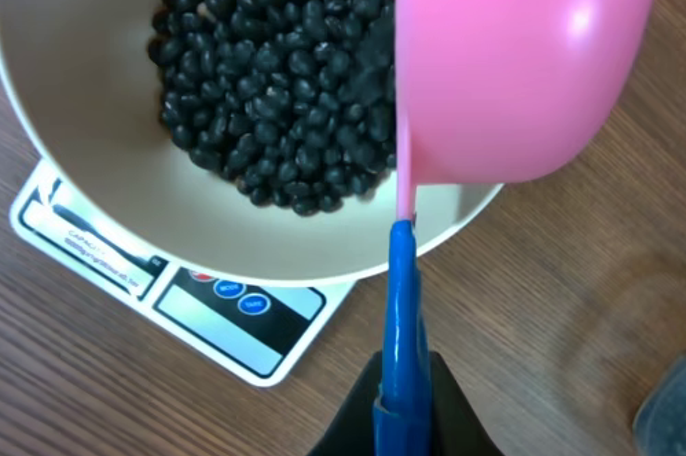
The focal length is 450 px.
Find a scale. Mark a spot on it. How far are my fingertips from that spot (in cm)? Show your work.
Where the fingertips would meet: at (406, 373), depth ≈ 9.5 cm
Scale: at (249, 324), depth ≈ 22.2 cm
Ahead = object depth − fingertip depth = 22.2 − 9.5 = 12.7 cm
Right of the fingertips ≈ -7.9 cm
Down from the fingertips ≈ 2.3 cm
Distance = √(ahead² + right² + down²) = √(12.7² + (-7.9)² + 2.3²) = 15.1 cm
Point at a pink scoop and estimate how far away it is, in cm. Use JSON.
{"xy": [520, 32], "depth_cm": 8.2}
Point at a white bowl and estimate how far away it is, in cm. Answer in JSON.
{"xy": [69, 10], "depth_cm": 14.6}
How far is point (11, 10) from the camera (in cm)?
12.8
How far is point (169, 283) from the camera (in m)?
0.22
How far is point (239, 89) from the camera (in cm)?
17.5
